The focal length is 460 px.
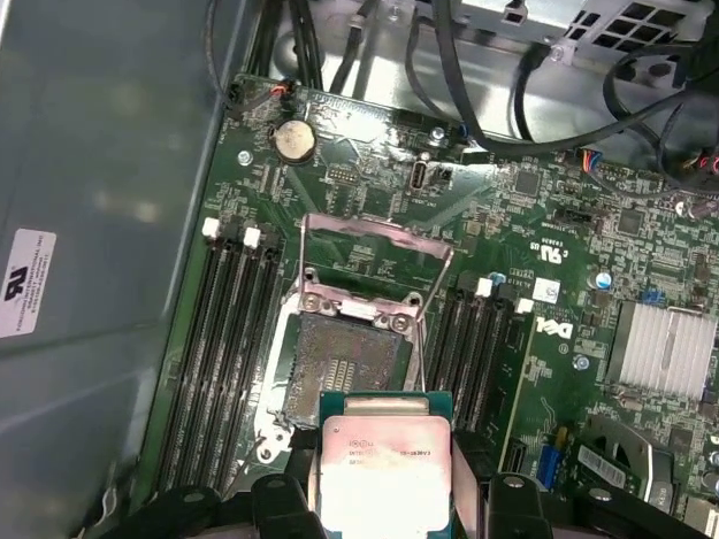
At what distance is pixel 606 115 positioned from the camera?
25.6 centimetres

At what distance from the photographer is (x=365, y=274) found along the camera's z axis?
0.24 m

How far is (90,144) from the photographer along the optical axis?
14.0 cm

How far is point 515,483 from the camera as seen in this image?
0.351ft

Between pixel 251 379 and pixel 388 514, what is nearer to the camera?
pixel 388 514

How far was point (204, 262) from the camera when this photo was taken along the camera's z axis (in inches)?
9.22

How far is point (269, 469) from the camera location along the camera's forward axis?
0.23m

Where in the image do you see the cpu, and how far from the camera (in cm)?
(384, 475), 14.7 cm

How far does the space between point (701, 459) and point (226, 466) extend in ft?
0.82

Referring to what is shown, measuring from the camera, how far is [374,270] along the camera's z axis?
9.37 inches

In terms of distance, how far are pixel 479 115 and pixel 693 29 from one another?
0.10 m

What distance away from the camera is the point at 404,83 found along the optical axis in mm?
255

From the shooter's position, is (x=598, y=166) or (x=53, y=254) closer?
(x=53, y=254)

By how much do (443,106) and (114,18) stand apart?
6.66 inches

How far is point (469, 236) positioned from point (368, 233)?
2.09 inches

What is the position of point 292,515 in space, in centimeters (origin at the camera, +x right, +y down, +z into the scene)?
(-1.4, 5.0, 9.2)

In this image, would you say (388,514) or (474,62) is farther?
(474,62)

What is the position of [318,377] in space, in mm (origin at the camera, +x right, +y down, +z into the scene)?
(-21, 55, 231)
